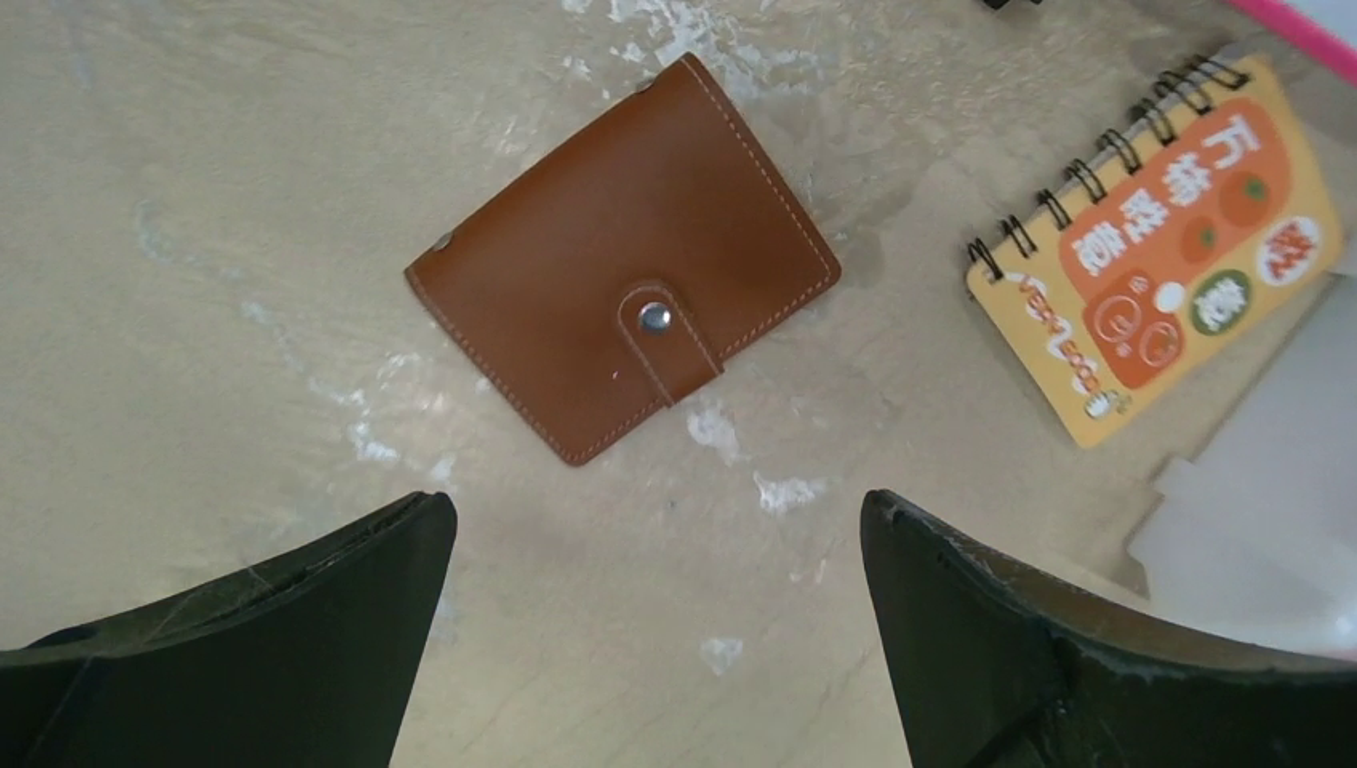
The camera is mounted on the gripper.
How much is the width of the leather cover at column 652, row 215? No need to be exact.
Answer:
10cm
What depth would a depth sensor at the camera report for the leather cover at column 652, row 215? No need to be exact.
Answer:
19cm
